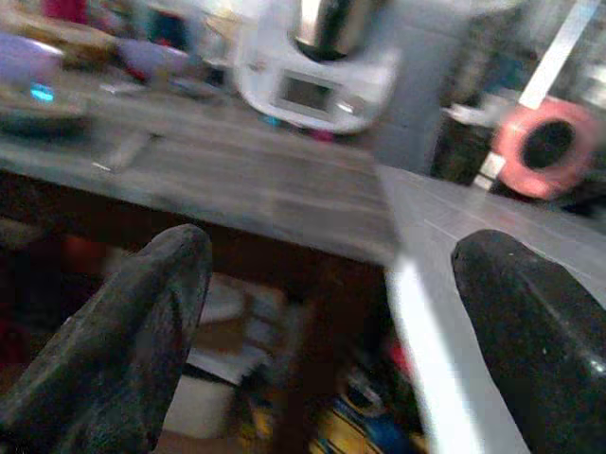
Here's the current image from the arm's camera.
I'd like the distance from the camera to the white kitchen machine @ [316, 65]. 68.9 centimetres
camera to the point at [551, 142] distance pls 56.4 centimetres
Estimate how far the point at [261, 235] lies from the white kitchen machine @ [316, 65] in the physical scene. 45.5 centimetres
